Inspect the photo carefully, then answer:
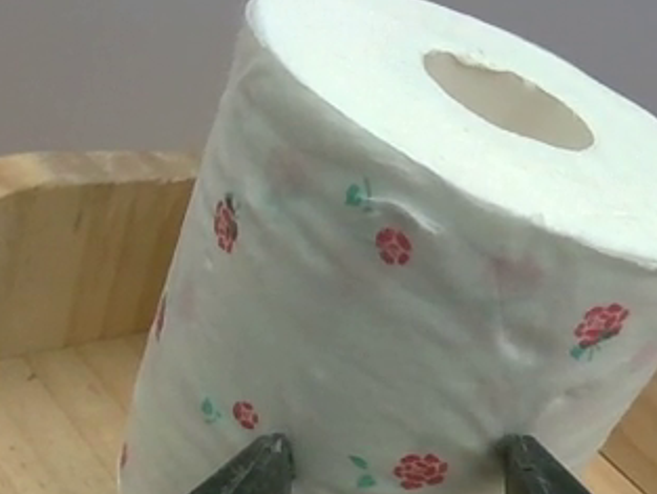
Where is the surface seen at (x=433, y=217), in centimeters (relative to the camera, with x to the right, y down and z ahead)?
(1.6, -0.4, 12.2)

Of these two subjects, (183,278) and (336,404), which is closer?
(336,404)

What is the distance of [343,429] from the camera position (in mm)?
143

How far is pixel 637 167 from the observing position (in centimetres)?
14.8

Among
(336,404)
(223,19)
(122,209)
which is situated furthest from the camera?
(223,19)

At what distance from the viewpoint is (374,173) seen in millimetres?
123

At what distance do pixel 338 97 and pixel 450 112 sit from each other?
2.2 centimetres

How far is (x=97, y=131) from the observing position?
0.572 metres

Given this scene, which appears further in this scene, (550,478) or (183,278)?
(183,278)

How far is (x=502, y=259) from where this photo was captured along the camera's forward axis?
122mm

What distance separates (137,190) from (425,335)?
4.45 inches

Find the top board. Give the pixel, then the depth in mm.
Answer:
[5, 431], 203 mm

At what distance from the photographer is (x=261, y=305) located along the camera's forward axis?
0.142 metres

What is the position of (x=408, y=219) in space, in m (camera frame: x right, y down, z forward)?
(0.012, -0.004, 0.123)

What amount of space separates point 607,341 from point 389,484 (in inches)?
1.85

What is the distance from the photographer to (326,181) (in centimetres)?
12.7

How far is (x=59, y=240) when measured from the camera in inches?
8.39

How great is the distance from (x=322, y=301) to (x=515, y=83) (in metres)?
0.065
